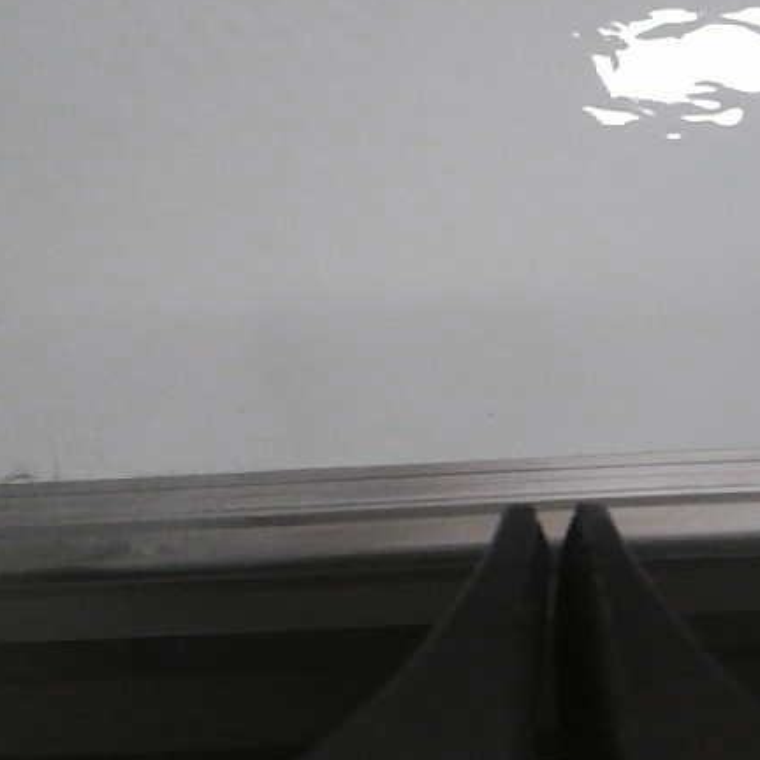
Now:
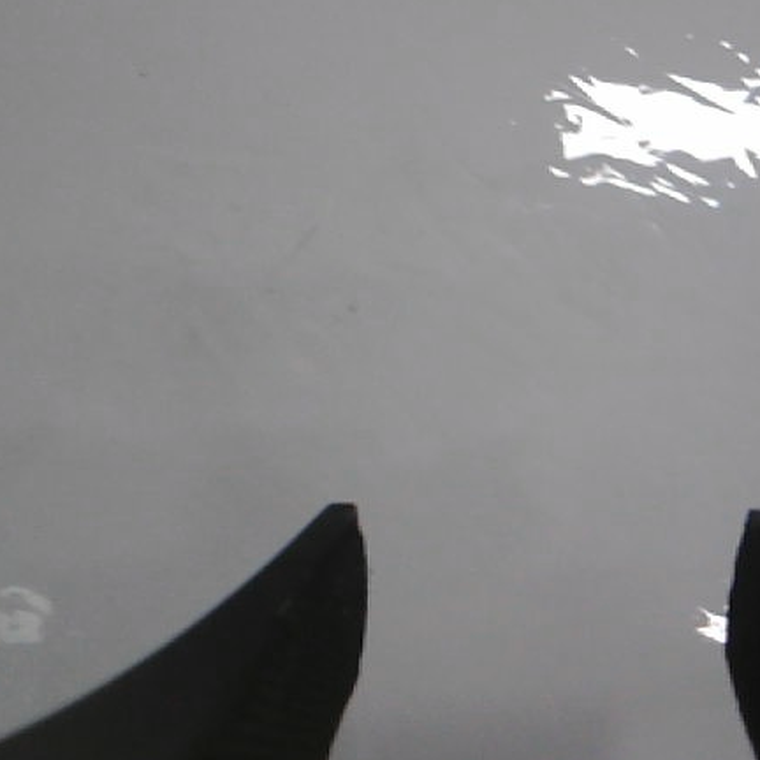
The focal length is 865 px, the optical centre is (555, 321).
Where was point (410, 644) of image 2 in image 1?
[479, 291]
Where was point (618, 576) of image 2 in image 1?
[684, 204]
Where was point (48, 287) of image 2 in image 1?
out of view
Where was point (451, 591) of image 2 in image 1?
[513, 238]
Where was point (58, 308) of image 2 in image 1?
[96, 13]
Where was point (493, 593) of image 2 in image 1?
[556, 235]
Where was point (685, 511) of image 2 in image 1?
[748, 132]
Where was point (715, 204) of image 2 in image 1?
out of view
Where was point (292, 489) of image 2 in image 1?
[343, 157]
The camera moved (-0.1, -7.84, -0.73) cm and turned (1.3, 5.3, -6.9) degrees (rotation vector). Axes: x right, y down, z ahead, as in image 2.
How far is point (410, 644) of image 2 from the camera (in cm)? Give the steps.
In image 1: (479, 291)
Lens distortion: small
Without the rotation = (479, 291) rotated by (-1.3, -5.3, 6.9) degrees = (401, 296)
Parallax in y = 296 − 644 = -348 px
Pixels from centre = 296 − 321 = -25 px
Depth = (focal length × move down − pixels from centre × move ahead) / parallax = (865 × (-7.84) − (-25) × (-0.73)) / (-348) = (-6781.6 − 18.25) / (-348) = -6799.85 / (-348) = 19.5 cm
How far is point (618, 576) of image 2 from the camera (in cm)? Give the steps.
In image 1: (684, 204)
Lens distortion: small
Without the rotation = (684, 204) rotated by (-1.3, -5.3, 6.9) degrees = (615, 236)
Parallax in y = 236 − 576 = -340 px
Pixels from centre = 236 − 321 = -85 px
Depth = (focal length × move down − pixels from centre × move ahead) / parallax = (865 × (-7.84) − (-85) × (-0.73)) / (-340) = (-6781.6 − 62.05) / (-340) = -6843.65 / (-340) = 20.1 cm
